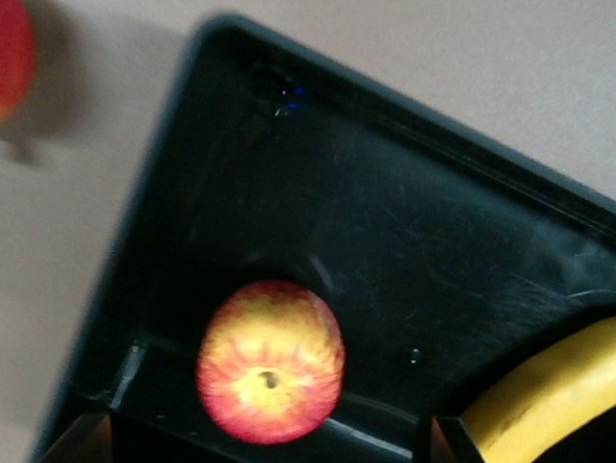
* **the red-and-yellow apple at (272, 360) z-depth:** 24.1 cm
* **the red-and-yellow apple at (272, 360) → the tray at (414, 234) length:** 10.7 cm
* **direct distance the spot at pixel (518, 365)–the spot at pixel (179, 462):** 20.6 cm
* **the tray at (414, 234) depth:** 29.5 cm
